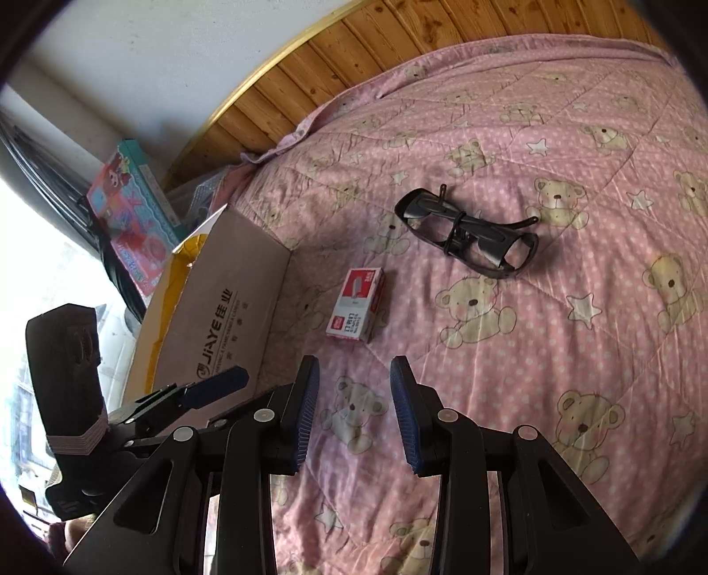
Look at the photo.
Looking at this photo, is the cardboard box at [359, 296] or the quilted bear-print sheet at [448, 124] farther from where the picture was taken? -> The quilted bear-print sheet
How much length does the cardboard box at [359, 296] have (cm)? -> 7.0 cm
